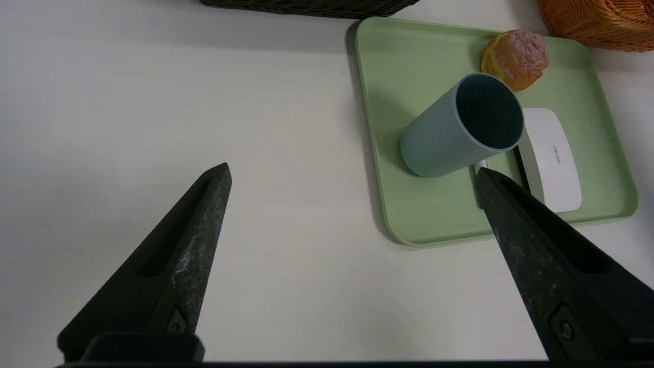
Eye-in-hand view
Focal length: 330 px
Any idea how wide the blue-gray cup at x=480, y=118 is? around 0.065 m
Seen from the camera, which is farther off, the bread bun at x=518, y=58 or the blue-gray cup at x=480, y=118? the bread bun
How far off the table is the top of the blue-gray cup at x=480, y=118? around 0.106 m
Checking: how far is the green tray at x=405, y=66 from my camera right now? around 0.393 m
